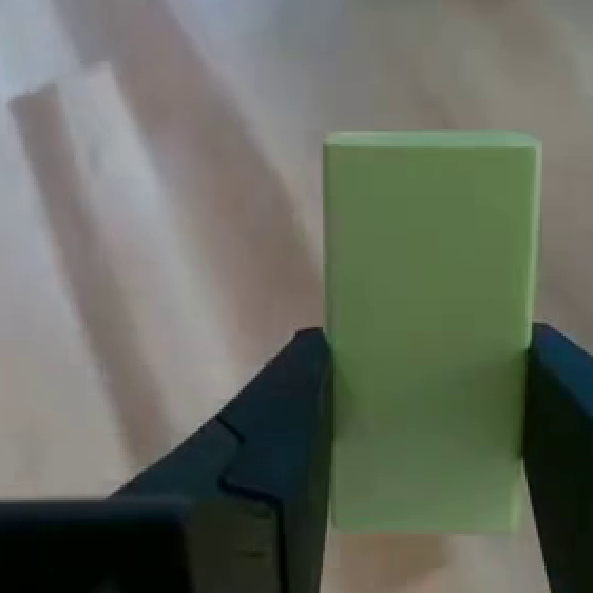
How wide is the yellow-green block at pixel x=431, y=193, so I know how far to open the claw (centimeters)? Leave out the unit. 2.8
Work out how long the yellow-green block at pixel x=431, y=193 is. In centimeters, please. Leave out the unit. 5.8
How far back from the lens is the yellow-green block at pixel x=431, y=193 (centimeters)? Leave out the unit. 9.2
